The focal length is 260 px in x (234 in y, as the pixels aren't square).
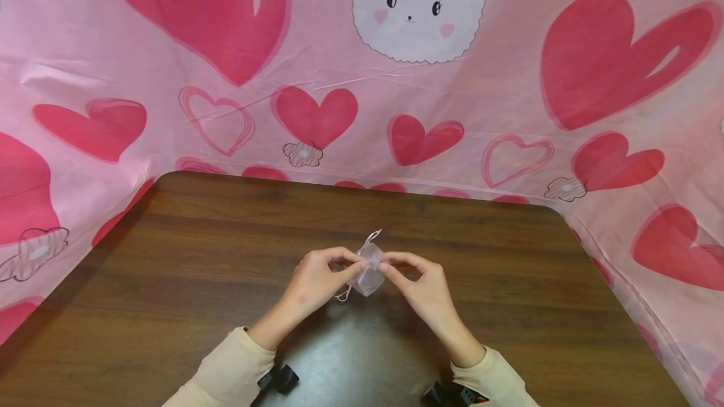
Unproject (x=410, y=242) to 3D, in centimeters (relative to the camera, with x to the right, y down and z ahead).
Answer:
(10.2, 9.7, 56.5)

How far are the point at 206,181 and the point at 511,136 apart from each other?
687 mm

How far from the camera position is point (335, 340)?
41.4 centimetres

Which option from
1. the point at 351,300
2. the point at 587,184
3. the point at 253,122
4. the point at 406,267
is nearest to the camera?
the point at 406,267

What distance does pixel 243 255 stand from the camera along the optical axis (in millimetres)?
497

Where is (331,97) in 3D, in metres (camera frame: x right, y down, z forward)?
(-0.056, -0.209, 0.470)

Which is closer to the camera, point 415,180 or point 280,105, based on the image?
point 280,105

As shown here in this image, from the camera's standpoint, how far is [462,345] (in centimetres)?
31.2

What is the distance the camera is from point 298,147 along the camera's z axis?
571 mm

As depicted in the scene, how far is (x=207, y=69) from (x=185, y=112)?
0.125 meters

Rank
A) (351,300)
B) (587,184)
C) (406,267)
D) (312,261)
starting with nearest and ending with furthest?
(312,261) < (406,267) < (351,300) < (587,184)

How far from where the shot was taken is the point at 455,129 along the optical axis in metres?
0.514

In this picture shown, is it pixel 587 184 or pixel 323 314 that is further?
pixel 587 184

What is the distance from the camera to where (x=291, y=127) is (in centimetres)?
52.7

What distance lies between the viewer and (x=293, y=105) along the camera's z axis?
1.600 feet

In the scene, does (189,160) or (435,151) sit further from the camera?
(189,160)

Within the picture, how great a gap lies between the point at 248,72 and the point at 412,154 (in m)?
0.344

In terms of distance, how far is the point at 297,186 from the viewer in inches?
25.76

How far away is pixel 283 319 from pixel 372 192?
1.374 ft

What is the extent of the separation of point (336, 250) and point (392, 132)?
288 millimetres

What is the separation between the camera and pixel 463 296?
485mm

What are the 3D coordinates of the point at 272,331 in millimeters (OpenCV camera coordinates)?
(-104, 165, 300)

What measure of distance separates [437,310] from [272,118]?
0.462 m
